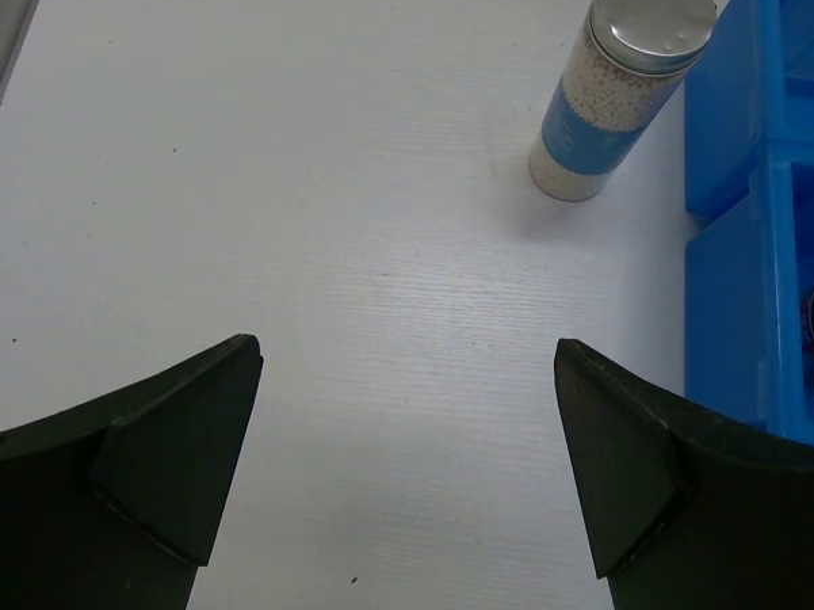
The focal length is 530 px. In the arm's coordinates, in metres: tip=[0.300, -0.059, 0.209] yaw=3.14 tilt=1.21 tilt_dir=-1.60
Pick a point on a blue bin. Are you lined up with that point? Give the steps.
Blue bin: at (778, 77)
Going straight down, the gripper lands at: (397, 415)
Gap right in the picture ≈ 0.201 m
Gap up in the picture ≈ 0.168 m
Picture right, in the arm's axes = (cos(yaw), sin(yaw)) = (cos(3.14), sin(3.14)) = (-1.000, 0.002)
Picture up, in the arm's axes = (-sin(yaw), cos(yaw)) = (-0.002, -1.000)
Move = gap right · picture right + gap up · picture up = 0.201 · (-1.000, 0.002) + 0.168 · (-0.002, -1.000) = (-0.201, -0.168) m
Goal = tip + move = (0.300, -0.059) + (-0.201, -0.168) = (0.099, -0.227) m
Distance to move = √((-0.201)² + (-0.168)²) = 0.262 m
Lined up (within 0.02 m)? 0.262 ≥ 0.02, so no
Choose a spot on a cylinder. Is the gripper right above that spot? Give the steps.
Cylinder: at (652, 16)
Going straight down, the gripper lands at: (397, 415)
Gap right in the picture ≈ 0.114 m
Gap up in the picture ≈ 0.168 m
Picture right, in the arm's axes = (cos(yaw), sin(yaw)) = (cos(3.14), sin(3.14)) = (-1.000, 0.002)
Picture up, in the arm's axes = (-sin(yaw), cos(yaw)) = (-0.002, -1.000)
Move = gap right · picture right + gap up · picture up = 0.114 · (-1.000, 0.002) + 0.168 · (-0.002, -1.000) = (-0.114, -0.168) m
Goal = tip + move = (0.300, -0.059) + (-0.114, -0.168) = (0.186, -0.227) m
Distance to move = √((-0.114)² + (-0.168)²) = 0.203 m
Lined up (within 0.02 m)? 0.203 ≥ 0.02, so no
